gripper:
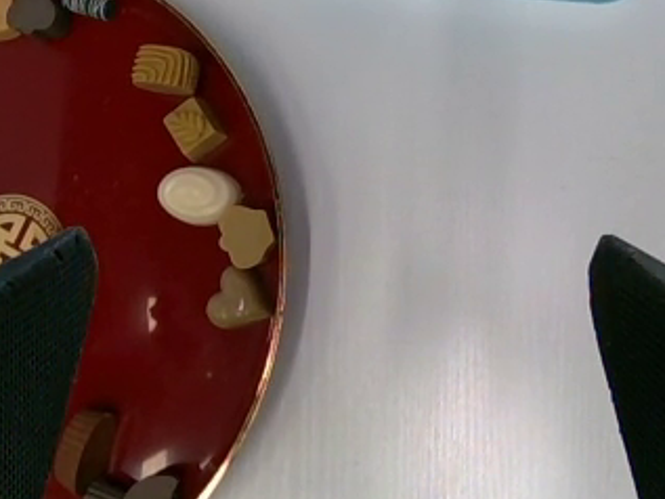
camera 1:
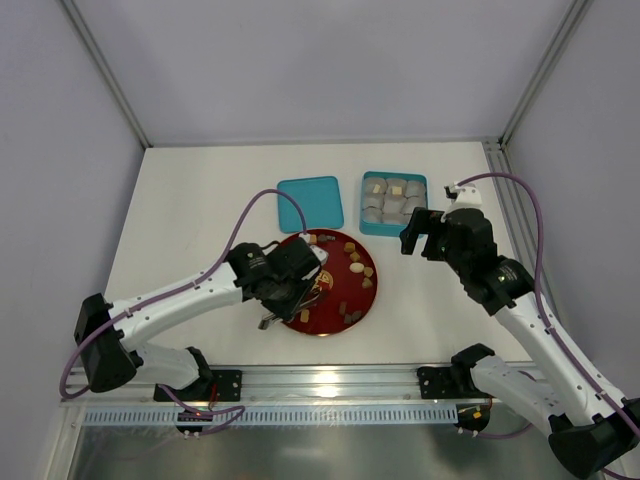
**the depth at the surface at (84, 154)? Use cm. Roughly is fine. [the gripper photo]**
~40 cm

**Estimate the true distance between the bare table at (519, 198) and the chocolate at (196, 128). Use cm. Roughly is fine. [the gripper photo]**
~15 cm

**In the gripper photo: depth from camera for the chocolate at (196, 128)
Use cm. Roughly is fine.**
~37 cm

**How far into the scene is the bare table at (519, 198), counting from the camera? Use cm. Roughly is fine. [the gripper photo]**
~35 cm

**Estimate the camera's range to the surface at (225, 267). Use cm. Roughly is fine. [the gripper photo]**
~37 cm

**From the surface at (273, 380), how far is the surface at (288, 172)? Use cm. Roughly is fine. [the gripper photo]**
~9 cm

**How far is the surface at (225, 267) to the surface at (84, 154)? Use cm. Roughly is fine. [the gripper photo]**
~9 cm

